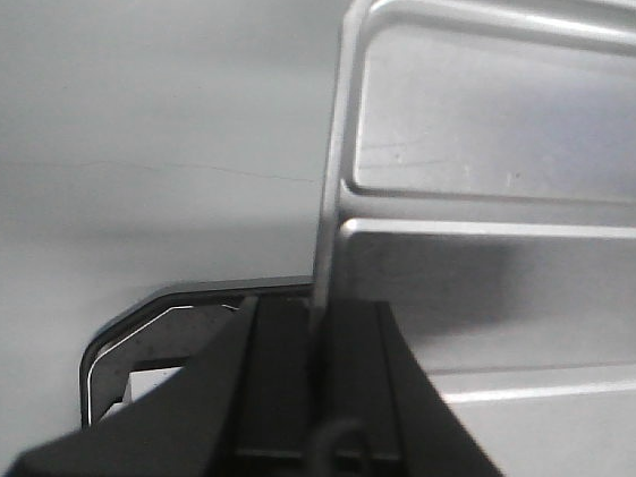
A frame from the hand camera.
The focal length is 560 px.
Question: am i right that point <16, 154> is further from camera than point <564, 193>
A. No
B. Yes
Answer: B. Yes

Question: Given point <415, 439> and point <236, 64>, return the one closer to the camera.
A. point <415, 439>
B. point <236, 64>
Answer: A. point <415, 439>

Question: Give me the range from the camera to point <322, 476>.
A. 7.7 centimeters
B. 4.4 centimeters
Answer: A. 7.7 centimeters

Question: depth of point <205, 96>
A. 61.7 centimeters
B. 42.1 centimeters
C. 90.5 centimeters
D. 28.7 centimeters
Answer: C. 90.5 centimeters

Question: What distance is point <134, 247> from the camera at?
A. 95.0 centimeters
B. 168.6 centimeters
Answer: A. 95.0 centimeters

